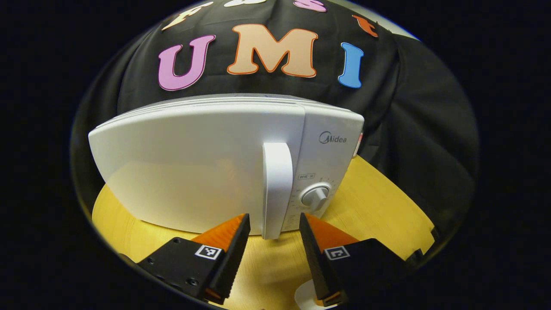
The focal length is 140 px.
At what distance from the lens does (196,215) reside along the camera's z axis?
14.8 centimetres

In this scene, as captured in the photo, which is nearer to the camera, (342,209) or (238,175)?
(238,175)

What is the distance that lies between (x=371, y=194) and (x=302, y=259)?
0.28 m

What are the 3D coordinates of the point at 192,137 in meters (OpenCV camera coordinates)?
(-0.066, -0.018, 0.095)

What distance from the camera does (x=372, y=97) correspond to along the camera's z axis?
48.7 centimetres

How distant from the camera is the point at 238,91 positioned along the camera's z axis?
0.43m

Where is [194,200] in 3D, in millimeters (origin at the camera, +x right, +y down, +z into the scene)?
(-95, 58, 134)

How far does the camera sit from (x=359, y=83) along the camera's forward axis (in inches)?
18.06

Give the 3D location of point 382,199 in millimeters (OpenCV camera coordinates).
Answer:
(305, 138, 284)

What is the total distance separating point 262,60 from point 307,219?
20.85 inches

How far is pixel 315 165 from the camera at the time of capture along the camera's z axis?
12.9 cm

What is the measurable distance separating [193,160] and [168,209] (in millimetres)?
118

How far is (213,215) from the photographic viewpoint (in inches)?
5.89

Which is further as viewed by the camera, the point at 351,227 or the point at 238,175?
the point at 351,227

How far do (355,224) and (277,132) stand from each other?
28.5cm

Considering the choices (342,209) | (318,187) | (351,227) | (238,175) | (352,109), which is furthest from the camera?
(352,109)

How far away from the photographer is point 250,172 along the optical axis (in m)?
0.12

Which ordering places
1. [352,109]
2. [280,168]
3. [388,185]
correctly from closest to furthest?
[280,168], [388,185], [352,109]

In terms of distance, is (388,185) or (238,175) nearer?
(238,175)

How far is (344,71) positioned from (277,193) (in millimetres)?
633

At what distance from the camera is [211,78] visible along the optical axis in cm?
39.0

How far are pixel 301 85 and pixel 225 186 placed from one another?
491 millimetres

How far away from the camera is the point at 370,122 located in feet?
1.90
